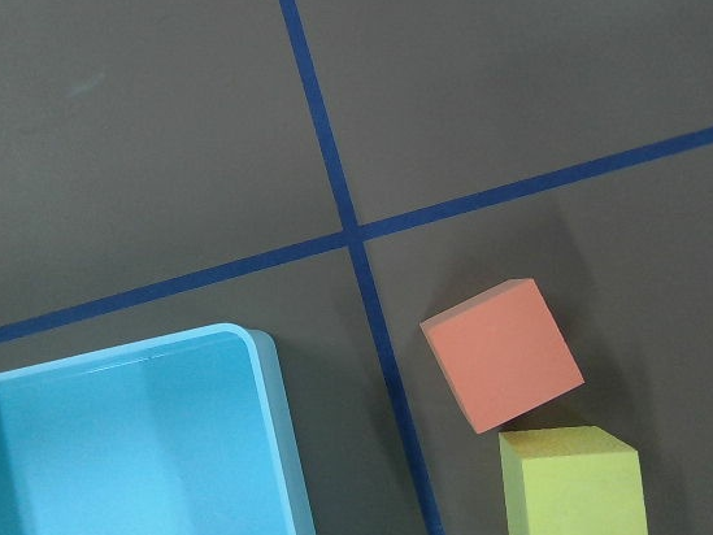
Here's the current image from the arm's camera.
Compute the norm of the vector from the spot at (296, 410) to the teal bin located at (108, 460). Answer in centimetres. Digits only. Don't guess: give "n/a" if it isn't shown.
12.2
Where in the image do you see the yellow cube, and how far from the camera (in centimetres)? Don't guess: give "n/a" if it isn't shown.
(577, 495), 31.2 cm
Give the pixel coordinates of the orange cube. Don't guess: give "n/a" if it isn't shown.
(500, 355)
Please tell me the depth of the spot at (56, 9) as seen from the camera. Answer in centimetres. Digits only.
38.7
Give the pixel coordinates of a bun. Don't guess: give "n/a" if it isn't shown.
n/a
